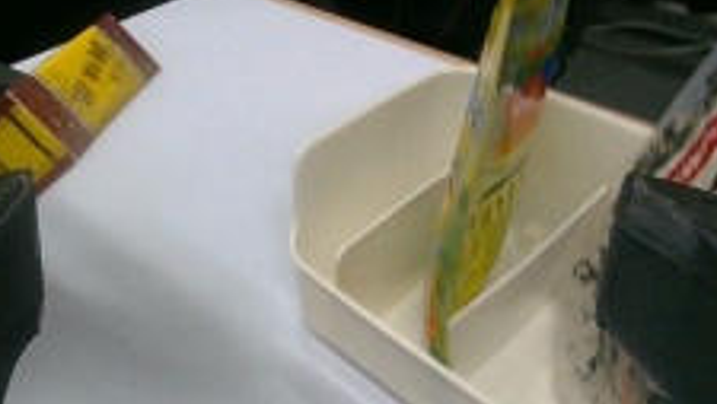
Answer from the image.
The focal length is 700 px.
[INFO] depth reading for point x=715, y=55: 30.0 centimeters
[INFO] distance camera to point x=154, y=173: 43.6 centimeters
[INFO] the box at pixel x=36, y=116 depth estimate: 15.4 centimeters
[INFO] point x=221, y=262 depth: 37.7 centimeters
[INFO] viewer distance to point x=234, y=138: 47.1 centimeters
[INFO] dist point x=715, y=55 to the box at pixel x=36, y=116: 26.4 centimeters
